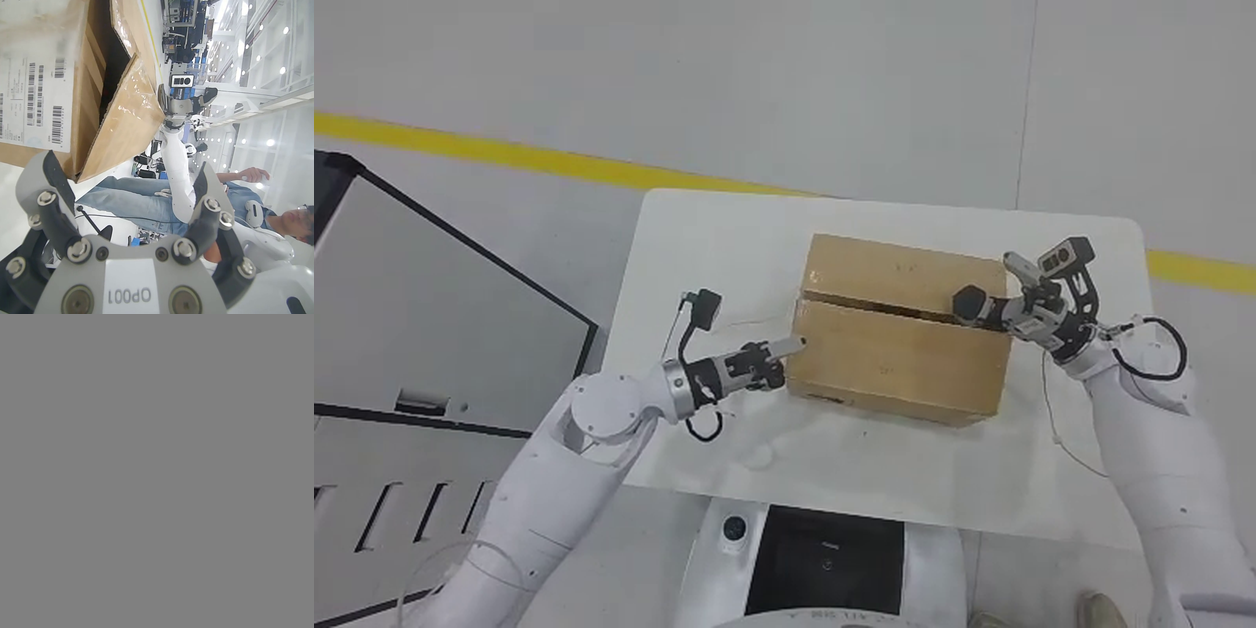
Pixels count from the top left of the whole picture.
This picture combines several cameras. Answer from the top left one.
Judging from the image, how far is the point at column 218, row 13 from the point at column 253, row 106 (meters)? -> 4.009 meters
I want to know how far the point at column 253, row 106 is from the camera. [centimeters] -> 593.2 centimeters
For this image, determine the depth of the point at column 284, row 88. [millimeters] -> 4926 millimeters
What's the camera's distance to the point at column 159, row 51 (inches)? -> 159.6 inches
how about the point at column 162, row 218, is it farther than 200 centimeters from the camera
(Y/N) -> N
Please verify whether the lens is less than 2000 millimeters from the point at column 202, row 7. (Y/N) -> N
